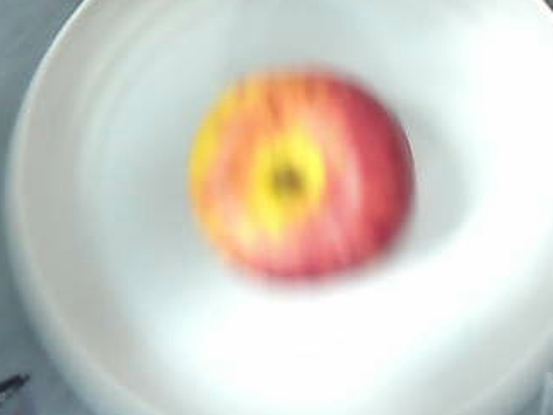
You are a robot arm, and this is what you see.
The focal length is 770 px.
In this picture, how far from the camera is the apple @ (x=301, y=163)? I need it in inches. Round it. Reply in plain English.
It's roughly 9 inches from the lens.

Planning a pinch grasp: is the apple @ (x=301, y=163) narrower than the 4 inches finger gap? True or false?
true

Tell me how far it is between the plate @ (x=343, y=381) and the apple @ (x=301, y=163). I need it in inches. Round it. Reply in plain English.
The distance is about 3 inches.

